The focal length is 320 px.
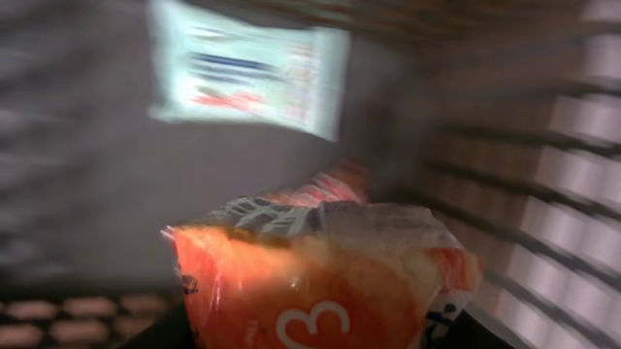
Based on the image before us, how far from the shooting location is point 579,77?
189mm

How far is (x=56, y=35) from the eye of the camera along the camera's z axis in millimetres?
207

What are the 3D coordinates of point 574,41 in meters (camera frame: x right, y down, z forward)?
(0.153, -0.078, 0.182)

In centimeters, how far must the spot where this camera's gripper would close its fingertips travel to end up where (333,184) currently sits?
19.3

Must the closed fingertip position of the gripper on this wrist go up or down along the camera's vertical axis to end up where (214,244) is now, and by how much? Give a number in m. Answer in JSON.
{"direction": "up", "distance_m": 0.019}

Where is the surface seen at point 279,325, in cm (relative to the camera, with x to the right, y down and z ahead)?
(-0.7, 3.0, 6.3)

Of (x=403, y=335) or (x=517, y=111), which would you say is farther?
(x=517, y=111)

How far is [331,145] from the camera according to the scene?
0.958 feet

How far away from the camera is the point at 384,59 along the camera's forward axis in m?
0.290

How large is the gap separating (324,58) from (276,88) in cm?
4.8

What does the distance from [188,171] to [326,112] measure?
4.89 inches

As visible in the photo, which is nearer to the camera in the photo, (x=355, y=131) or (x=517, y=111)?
(x=517, y=111)

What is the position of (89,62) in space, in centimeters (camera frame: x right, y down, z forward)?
(-15.5, -7.8, 21.6)

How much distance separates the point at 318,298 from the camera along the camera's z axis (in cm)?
6.3

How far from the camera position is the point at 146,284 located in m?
0.262

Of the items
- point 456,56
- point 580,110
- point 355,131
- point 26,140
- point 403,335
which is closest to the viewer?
point 403,335

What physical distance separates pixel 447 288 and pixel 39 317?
10.87 inches

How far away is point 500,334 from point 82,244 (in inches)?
12.69

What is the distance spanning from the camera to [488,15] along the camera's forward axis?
19.1 cm

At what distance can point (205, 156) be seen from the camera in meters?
0.257

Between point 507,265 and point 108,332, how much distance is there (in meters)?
0.290

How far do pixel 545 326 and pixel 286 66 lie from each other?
0.254m

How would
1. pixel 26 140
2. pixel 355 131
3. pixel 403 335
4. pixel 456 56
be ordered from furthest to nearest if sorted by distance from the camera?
pixel 355 131
pixel 456 56
pixel 26 140
pixel 403 335

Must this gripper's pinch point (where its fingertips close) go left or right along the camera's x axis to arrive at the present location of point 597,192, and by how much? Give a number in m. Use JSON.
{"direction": "right", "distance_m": 0.168}

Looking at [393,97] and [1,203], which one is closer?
[1,203]

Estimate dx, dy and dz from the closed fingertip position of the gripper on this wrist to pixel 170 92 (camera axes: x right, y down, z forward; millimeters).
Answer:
(-99, -91, 124)

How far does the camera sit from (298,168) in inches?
11.28
